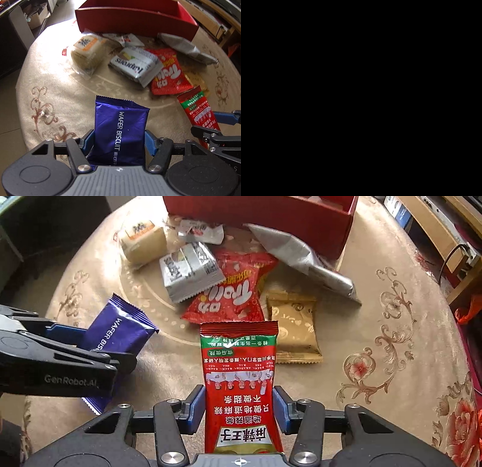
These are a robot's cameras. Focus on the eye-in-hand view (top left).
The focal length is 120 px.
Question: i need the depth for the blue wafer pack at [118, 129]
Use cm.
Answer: About 14.0 centimetres.

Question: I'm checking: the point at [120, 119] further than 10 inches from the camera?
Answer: Nope

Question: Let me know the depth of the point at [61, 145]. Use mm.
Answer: About 88 millimetres.

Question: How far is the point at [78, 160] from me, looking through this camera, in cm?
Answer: Roughly 6.6 centimetres.

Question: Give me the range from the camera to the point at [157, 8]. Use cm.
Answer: 31.3 centimetres from the camera.

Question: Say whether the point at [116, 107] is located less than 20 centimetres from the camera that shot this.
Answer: Yep

